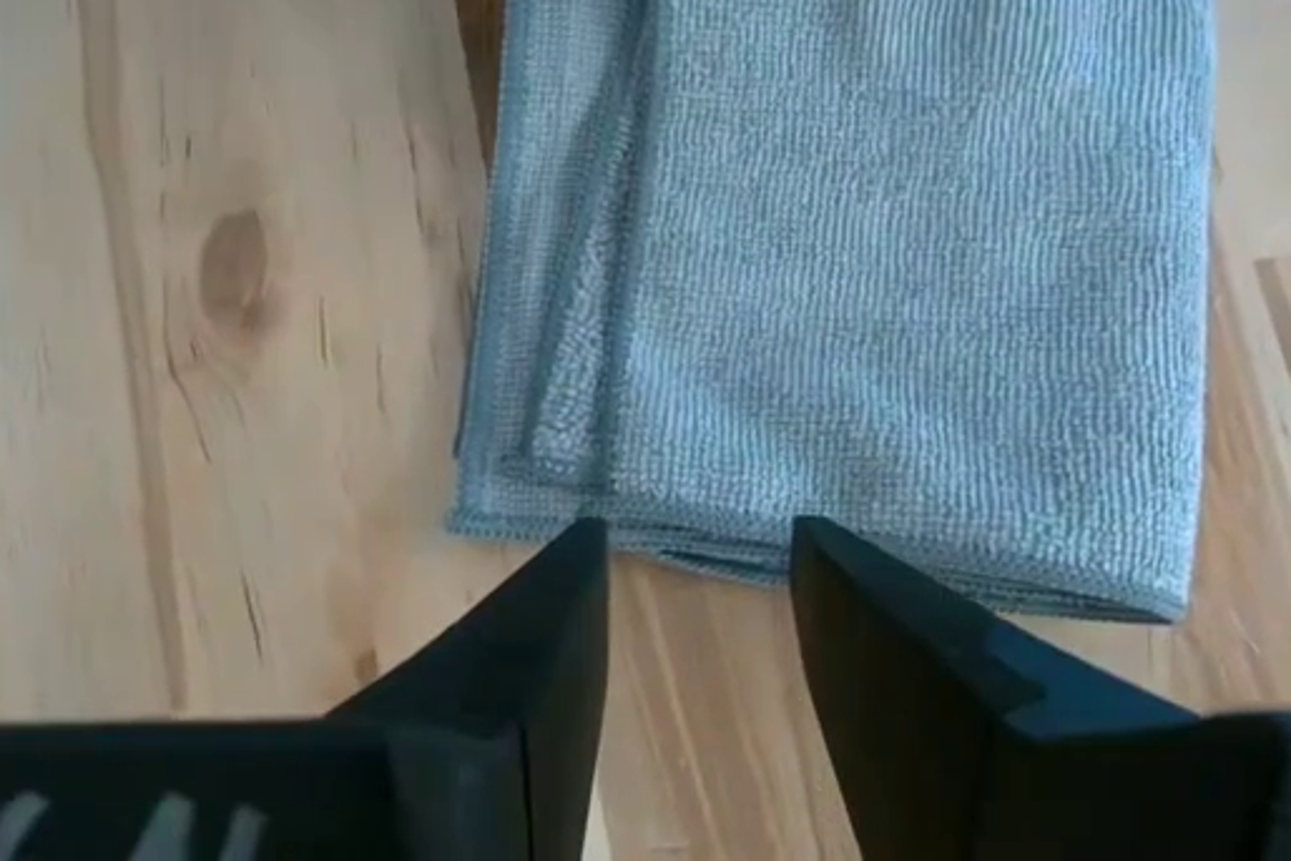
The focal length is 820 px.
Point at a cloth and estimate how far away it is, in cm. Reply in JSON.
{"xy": [850, 244], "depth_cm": 17.9}
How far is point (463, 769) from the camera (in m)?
0.045
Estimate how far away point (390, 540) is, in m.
0.188
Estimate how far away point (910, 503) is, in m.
0.165
